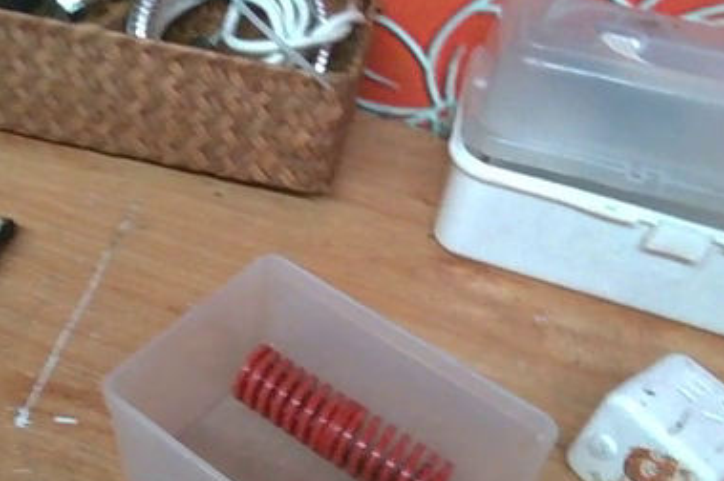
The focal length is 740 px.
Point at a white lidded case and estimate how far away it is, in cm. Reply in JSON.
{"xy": [673, 176], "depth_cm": 39.8}
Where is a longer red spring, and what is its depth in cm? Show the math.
Location: (342, 432)
Edge pixels: (323, 457), (359, 403)
Size in pixels = √((359 − 323)² + (457 − 403)²) = 65 px
Real size ≈ 2.8 cm
Distance from the camera = focal length × real size ÷ size in pixels = 740 × 2.8 ÷ 65 = 31.9 cm
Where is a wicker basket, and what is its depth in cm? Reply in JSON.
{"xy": [153, 81], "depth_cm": 44.0}
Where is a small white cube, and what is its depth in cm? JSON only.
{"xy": [673, 441], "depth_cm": 31.2}
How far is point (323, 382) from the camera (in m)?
0.342
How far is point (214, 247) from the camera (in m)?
0.442
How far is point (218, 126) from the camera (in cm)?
45.2
